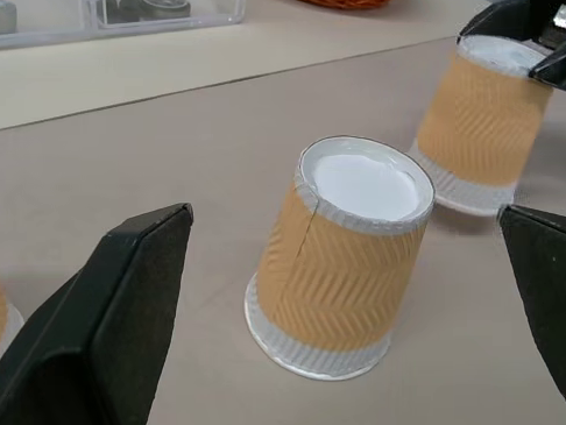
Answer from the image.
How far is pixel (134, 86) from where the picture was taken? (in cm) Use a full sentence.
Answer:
Pixel (134, 86) lies at roughly 35.0 centimeters from the camera.
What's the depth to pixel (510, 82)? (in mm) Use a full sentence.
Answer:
Pixel (510, 82) lies at roughly 232 millimeters from the camera.
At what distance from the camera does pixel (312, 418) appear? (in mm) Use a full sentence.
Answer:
Relative to the camera, pixel (312, 418) sits at a depth of 181 millimeters.
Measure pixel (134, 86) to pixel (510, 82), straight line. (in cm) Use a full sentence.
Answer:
The straight-line distance between pixel (134, 86) and pixel (510, 82) is 26.2 centimeters.
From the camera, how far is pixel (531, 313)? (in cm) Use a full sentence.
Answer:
Pixel (531, 313) is at a depth of 8.9 centimeters.
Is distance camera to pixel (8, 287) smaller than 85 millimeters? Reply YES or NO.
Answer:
NO
